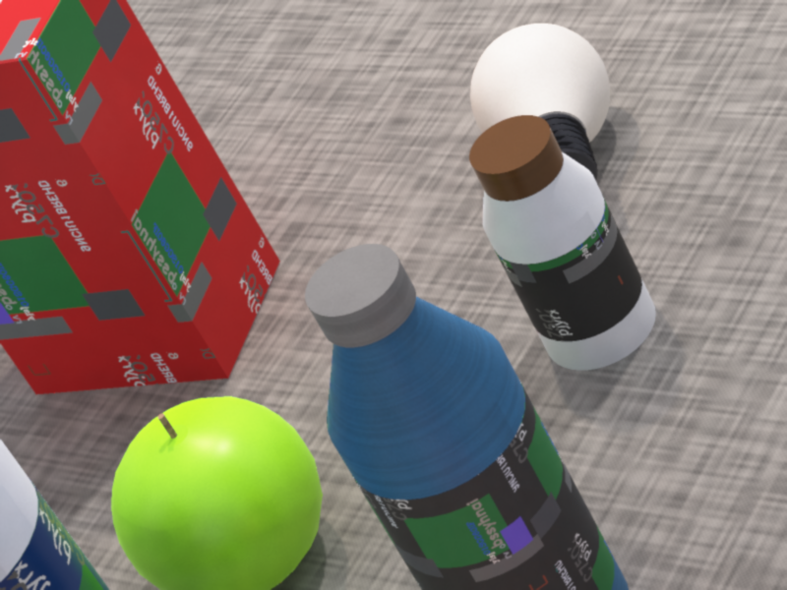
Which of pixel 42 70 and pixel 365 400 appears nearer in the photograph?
pixel 365 400

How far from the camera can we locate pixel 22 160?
37.04 inches

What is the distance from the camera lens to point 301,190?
3.524 feet

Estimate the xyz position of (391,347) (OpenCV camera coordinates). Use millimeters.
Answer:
(-1, 15, 744)

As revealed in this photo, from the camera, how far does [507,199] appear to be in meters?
0.877

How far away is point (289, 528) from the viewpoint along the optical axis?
0.871 meters

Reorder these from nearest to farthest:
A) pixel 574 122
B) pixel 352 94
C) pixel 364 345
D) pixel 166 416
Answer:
pixel 364 345 → pixel 166 416 → pixel 574 122 → pixel 352 94

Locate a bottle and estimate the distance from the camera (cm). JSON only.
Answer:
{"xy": [448, 440], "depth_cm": 74.9}

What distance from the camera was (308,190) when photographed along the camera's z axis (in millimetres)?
1072

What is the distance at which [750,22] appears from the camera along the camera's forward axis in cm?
103.2

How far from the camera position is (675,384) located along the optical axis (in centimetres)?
89.4

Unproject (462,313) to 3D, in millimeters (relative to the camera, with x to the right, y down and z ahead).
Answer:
(26, 7, 971)

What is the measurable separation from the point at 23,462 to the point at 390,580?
0.201 meters

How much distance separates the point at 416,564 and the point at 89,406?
27.0 centimetres

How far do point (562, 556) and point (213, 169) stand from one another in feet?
0.912

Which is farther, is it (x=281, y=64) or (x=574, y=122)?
(x=281, y=64)

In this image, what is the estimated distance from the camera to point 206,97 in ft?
3.800

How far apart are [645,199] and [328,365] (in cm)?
13.8
